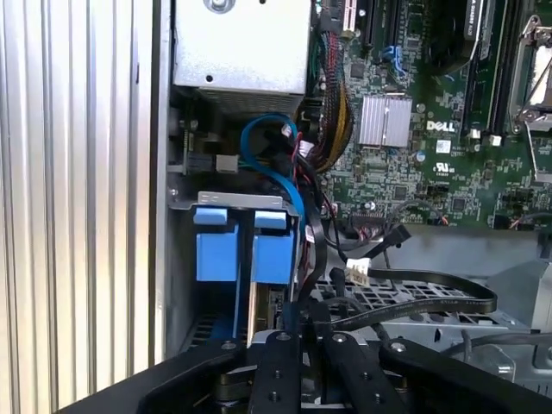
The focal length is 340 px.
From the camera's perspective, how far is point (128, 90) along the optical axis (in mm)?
316

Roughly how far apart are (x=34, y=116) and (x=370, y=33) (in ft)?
1.027

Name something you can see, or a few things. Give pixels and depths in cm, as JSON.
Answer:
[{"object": "blue-framed silver disk", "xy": [234, 246], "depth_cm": 18.0}]

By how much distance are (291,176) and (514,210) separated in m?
0.238

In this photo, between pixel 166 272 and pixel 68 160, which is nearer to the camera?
pixel 166 272

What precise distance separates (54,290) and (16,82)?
0.201m

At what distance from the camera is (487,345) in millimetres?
215

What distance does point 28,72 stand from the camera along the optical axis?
0.309 m

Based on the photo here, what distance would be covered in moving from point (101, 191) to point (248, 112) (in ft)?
0.618

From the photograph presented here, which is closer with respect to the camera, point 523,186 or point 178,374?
point 178,374

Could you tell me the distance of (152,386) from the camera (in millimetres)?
86

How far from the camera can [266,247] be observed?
181 millimetres

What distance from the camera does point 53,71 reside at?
0.310 m

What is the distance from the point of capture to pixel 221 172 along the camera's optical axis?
0.237 m

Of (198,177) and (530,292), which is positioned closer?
(198,177)

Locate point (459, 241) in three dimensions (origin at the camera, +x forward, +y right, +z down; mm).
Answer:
(338, 183, 31)

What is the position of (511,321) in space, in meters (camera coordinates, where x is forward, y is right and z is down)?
(0.262, 0.183, 0.086)

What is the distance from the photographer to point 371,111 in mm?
297
